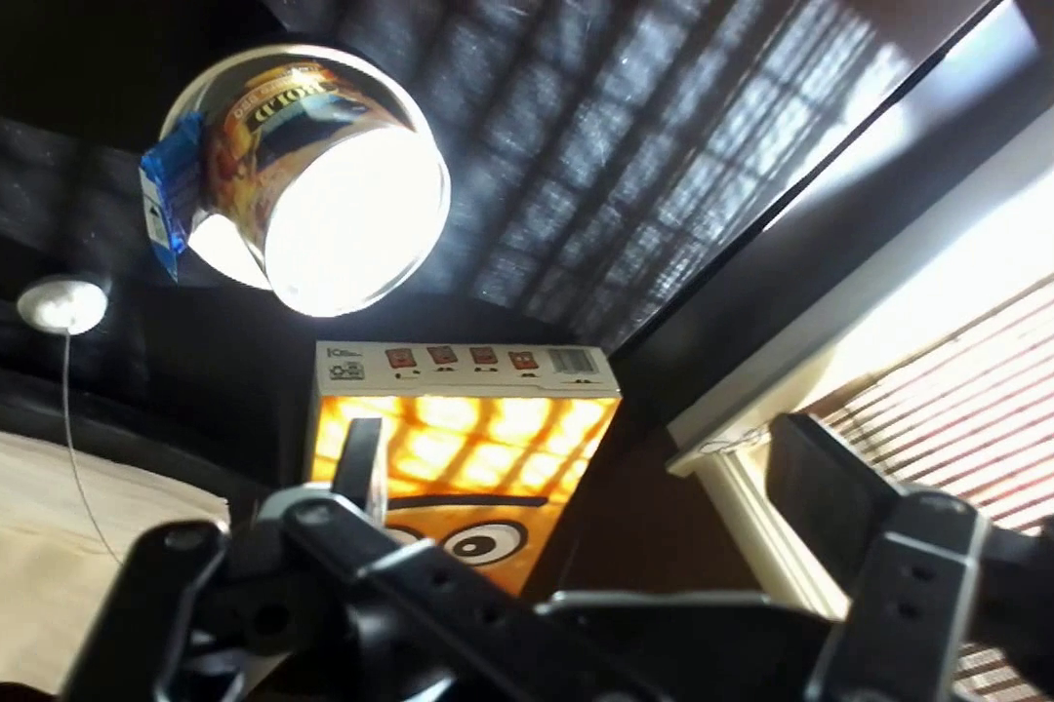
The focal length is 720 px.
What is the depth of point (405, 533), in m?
0.515
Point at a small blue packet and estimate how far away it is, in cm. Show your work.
Position in the image: (172, 186)
Endpoints: (143, 195), (198, 196)
Apparent span = √((198 - 143)² + (196 - 195)²) = 55 px
Real span ≈ 2.0 cm
Distance from the camera = focal length × real span / apparent span = 720 × 2.0 / 55 = 26.2 cm
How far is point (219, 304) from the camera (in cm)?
41.6
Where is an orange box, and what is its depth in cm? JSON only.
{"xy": [464, 440], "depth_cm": 46.0}
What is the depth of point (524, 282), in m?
0.452
